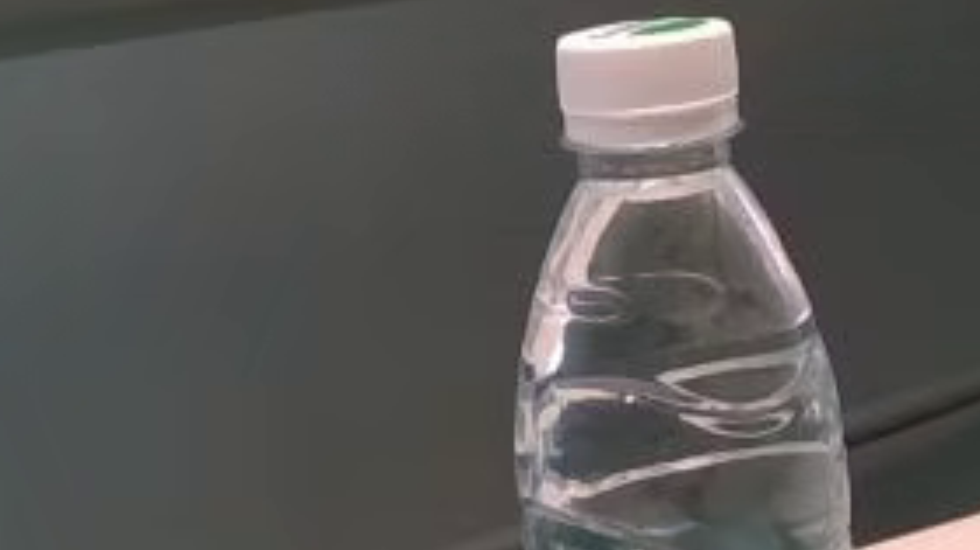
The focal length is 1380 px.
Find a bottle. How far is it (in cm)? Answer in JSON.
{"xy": [677, 397], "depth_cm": 23.6}
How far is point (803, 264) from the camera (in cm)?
115.4
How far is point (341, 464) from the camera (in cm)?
99.6
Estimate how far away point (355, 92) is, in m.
0.934
